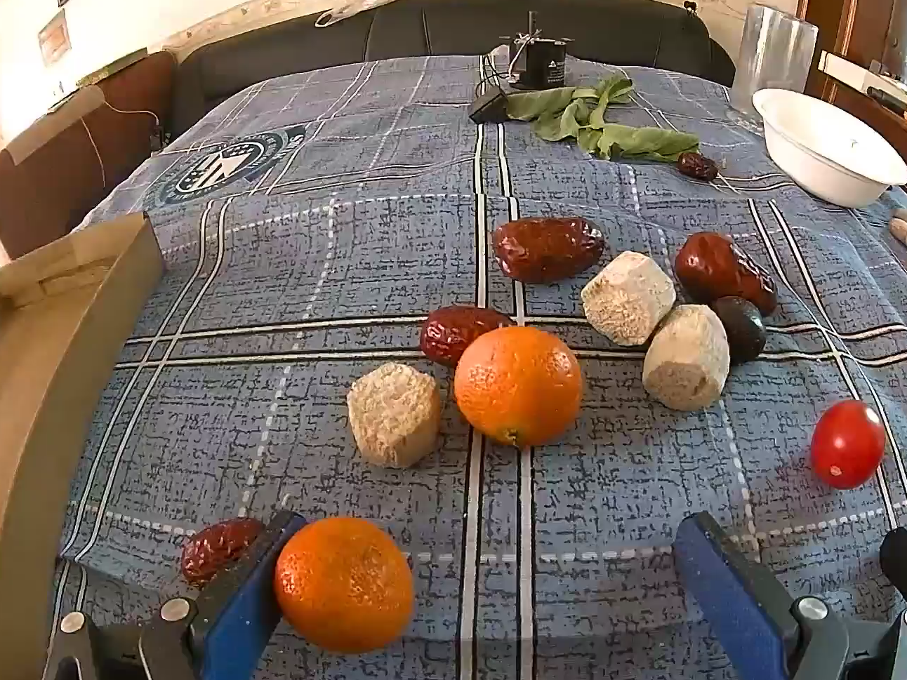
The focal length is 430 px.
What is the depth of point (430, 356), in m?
0.14
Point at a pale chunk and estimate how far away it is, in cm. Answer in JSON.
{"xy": [630, 295], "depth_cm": 13.4}
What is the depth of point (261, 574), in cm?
7.7
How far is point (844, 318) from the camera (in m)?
0.16
